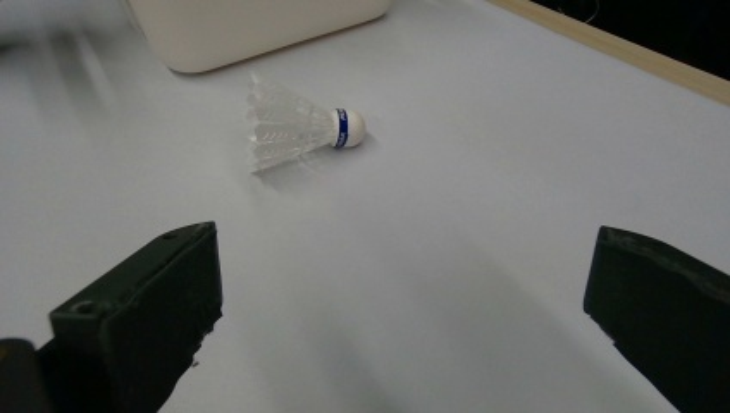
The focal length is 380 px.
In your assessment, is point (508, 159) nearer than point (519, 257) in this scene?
No

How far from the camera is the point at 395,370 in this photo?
172 millimetres

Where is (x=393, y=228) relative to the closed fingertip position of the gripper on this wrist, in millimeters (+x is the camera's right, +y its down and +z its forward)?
(8, 6, 111)

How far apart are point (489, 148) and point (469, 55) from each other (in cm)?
13.1

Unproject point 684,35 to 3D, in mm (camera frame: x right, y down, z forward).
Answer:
(893, -477, 1038)

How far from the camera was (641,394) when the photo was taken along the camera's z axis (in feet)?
0.54

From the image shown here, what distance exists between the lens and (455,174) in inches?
9.85

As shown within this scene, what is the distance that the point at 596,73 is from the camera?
33.0 cm

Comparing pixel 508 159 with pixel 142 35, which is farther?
pixel 142 35

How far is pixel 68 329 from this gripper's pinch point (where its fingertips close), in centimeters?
7.9

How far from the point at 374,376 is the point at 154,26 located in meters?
0.30

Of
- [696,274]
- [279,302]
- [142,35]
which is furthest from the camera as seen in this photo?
[142,35]

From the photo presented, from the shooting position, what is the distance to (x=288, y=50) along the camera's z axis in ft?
1.17

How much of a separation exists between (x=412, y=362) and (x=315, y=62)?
273 millimetres

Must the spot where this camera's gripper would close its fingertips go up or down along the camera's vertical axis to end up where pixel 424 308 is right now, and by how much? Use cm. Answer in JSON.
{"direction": "down", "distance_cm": 4.6}

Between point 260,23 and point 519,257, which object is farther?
point 260,23

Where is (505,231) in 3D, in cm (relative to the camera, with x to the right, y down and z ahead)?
(8.3, 1.5, 22.0)

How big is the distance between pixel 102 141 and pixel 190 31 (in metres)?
0.11

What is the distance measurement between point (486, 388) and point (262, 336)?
107 mm

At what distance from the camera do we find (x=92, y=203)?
23.7 centimetres

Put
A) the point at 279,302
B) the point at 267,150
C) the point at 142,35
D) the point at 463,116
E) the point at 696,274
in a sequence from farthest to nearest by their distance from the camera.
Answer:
the point at 142,35, the point at 463,116, the point at 267,150, the point at 279,302, the point at 696,274

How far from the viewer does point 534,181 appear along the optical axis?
245 millimetres

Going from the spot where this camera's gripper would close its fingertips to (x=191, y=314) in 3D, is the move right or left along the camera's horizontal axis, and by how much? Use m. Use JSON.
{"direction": "left", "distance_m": 0.042}

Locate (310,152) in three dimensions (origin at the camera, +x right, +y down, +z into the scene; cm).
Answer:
(-3.8, -3.8, 26.6)

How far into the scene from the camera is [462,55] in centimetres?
35.0

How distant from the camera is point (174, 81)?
1.063 ft

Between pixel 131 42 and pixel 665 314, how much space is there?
454 mm
